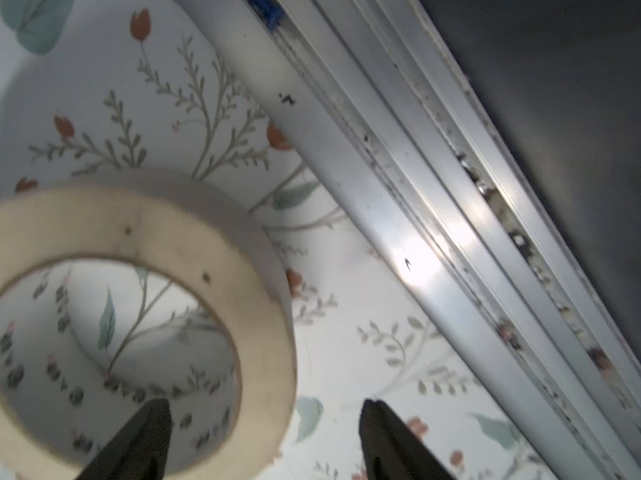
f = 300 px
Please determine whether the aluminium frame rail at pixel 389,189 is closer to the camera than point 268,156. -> No.
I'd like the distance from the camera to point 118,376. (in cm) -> ~12.4 centimeters.
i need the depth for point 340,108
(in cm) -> ~13.4 centimeters.
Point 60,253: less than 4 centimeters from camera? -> No.
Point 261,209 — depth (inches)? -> ~4.5 inches.
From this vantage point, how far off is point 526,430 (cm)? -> ~19.1 centimeters.
